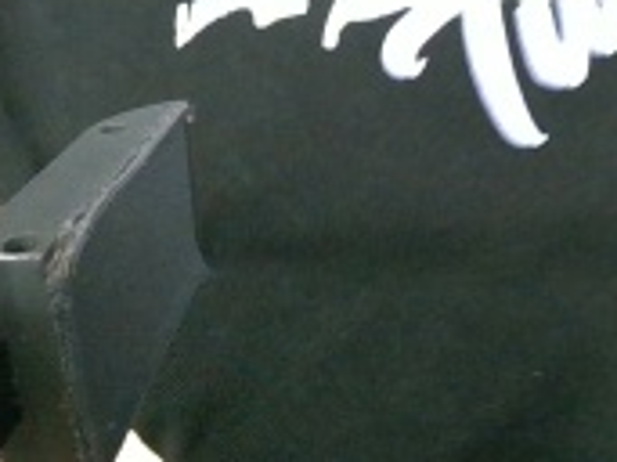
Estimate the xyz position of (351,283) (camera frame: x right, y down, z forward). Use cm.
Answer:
(0.8, 0.9, 13.8)

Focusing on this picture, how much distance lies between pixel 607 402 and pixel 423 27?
0.259 feet

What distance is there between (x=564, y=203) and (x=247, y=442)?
0.068 metres

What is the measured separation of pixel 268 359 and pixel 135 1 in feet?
0.262

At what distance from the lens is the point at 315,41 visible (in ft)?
0.511

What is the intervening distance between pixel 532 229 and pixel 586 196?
1.2 centimetres

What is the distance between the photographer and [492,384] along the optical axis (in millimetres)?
130

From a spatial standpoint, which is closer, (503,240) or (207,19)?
(503,240)

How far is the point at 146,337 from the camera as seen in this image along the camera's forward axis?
0.312 ft

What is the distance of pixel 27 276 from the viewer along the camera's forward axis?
0.074m

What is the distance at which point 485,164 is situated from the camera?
14.3cm

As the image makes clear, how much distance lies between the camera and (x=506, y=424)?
0.128 metres

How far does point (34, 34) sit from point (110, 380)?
0.102m

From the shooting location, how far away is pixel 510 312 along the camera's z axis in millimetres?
134

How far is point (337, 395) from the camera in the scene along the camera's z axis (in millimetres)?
132

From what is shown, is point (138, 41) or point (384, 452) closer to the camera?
point (384, 452)

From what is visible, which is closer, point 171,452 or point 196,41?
point 171,452

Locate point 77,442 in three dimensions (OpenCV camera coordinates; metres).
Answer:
(-0.022, 0.020, 0.081)

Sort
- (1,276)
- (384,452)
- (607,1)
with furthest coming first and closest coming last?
(607,1)
(384,452)
(1,276)

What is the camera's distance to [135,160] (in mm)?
91

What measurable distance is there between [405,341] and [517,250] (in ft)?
0.084

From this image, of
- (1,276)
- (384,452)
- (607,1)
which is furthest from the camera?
(607,1)

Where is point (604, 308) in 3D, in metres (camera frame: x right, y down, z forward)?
(0.051, 0.013, 0.132)
